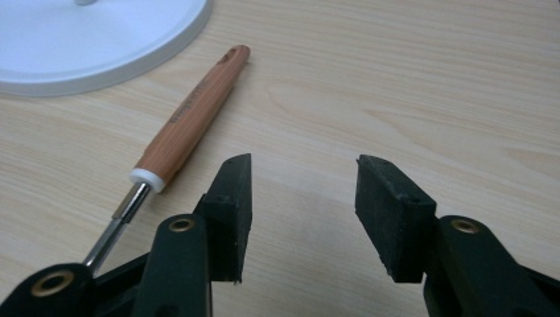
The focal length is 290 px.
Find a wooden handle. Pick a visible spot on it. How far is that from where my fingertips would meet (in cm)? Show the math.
Where the fingertips would meet: pixel (302, 175), depth ≈ 11.2 cm
Wooden handle: pixel (172, 145), depth ≈ 15.1 cm
Ahead = object depth − fingertip depth = 15.1 − 11.2 = 3.9 cm
Right of the fingertips ≈ -6.5 cm
Down from the fingertips ≈ -1.3 cm
Straight-line distance = √(ahead² + right² + down²) = √(3.9² + (-6.5)² + (-1.3)²) = 7.7 cm
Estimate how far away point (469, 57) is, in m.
0.218
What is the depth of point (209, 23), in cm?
24.4
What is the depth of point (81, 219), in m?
0.151
